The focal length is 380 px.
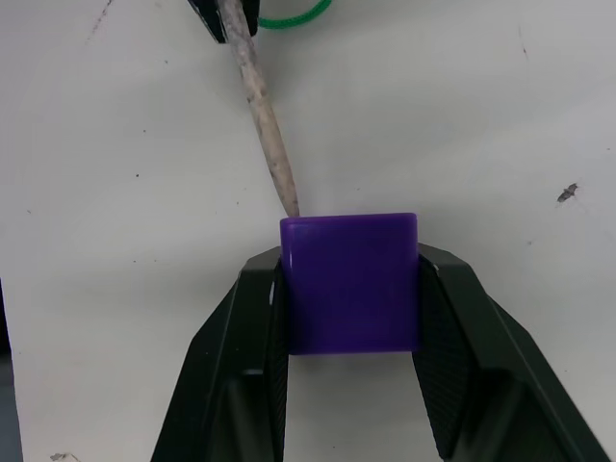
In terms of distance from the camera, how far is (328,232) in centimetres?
8.0

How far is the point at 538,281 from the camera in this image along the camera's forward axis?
10.4cm

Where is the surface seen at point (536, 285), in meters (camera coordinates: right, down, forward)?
(0.063, 0.016, 0.103)

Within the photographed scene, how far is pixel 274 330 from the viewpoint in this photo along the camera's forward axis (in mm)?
65

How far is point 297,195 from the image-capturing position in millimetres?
108

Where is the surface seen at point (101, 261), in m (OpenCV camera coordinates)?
(-0.059, 0.010, 0.107)

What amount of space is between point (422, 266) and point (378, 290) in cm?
1.1

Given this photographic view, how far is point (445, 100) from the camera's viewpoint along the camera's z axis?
11.4 centimetres

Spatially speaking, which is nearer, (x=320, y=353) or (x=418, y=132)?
(x=320, y=353)

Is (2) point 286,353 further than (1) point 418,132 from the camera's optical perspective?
No

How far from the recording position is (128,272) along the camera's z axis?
10.6cm

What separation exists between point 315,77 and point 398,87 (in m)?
0.03

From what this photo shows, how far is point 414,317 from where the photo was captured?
79mm

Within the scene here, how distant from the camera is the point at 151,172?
0.363 ft

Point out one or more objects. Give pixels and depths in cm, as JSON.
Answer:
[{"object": "rigid purple block", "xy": [350, 281], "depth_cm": 7.9}]

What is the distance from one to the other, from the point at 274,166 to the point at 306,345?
0.142 ft

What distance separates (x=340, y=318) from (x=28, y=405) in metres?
0.09
